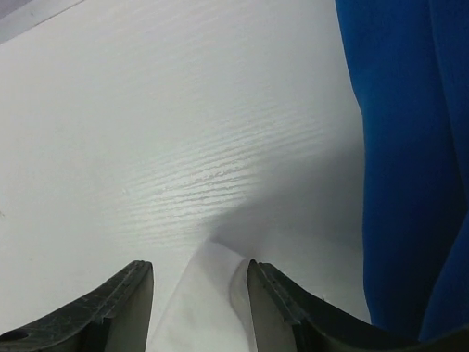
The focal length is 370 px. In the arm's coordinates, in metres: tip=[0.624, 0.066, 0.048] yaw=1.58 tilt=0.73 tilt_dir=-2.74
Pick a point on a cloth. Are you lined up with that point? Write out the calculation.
Cloth: pixel (422, 54)
Spot straight below the gripper: (216, 242)
Error right in the image ~ 0.076 m
Error up in the image ~ 0.076 m
Image right, in the arm's axes = (cos(yaw), sin(yaw)) = (cos(1.58), sin(1.58)) = (-0.009, 1.000)
Image up, in the arm's axes = (-sin(yaw), cos(yaw)) = (-1.000, -0.009)
Move = error right * image right + error up * image up = 0.076 * (-0.009, 1.000) + 0.076 * (-1.000, -0.009) = (-0.077, 0.075) m
New position = tip + move = (0.624, 0.066) + (-0.077, 0.075) = (0.547, 0.141) m
Distance to move = sqrt((-0.077)**2 + 0.075**2) = 0.107 m
Lined up (within 0.02 m)? 0.107 >= 0.02, so no
